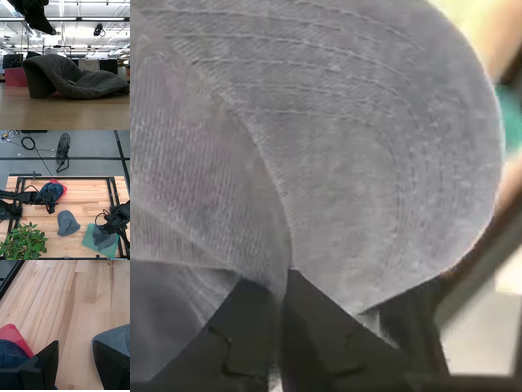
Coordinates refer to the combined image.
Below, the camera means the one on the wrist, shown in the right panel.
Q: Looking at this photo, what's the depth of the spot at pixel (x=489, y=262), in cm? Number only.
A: 36.0
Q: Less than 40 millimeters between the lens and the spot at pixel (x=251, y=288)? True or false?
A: False.
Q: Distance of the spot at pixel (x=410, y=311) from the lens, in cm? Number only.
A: 33.8
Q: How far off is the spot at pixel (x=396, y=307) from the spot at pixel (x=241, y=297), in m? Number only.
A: 0.269
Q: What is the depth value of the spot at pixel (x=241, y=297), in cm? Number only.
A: 8.4
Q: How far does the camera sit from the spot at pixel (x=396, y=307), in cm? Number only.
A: 33.8
